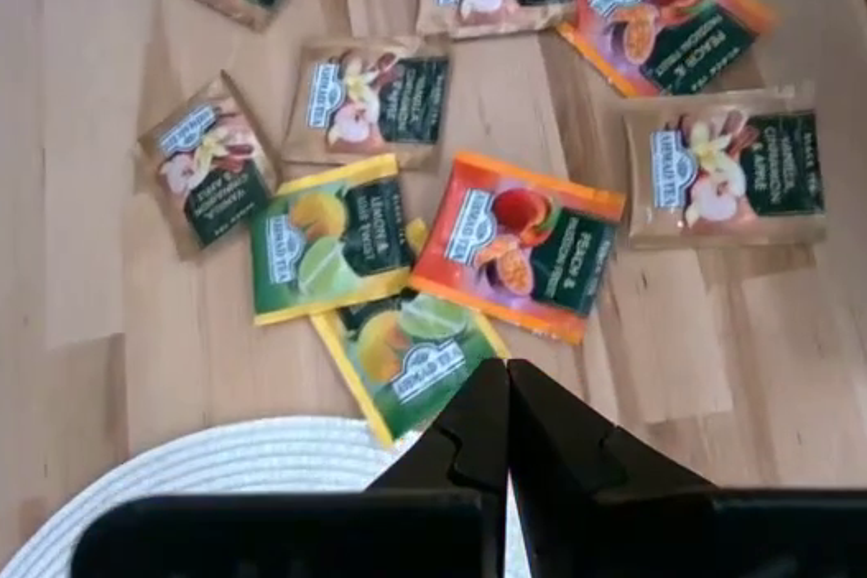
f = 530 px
- What gripper opening do I need for the brand logo located at (673, 160)? Tell me briefly.
- In reality, the brand logo located at (673, 160) is 0.018 meters wide.
- From this photo, how wide is the red-orange packet located at (515, 251)? Tell me briefly.
- The red-orange packet located at (515, 251) measures 0.074 meters across.
- What's the span of the brand logo located at (673, 160) along its longest direction? Tell me briefly.
- In real life, the brand logo located at (673, 160) is about 0.034 meters long.
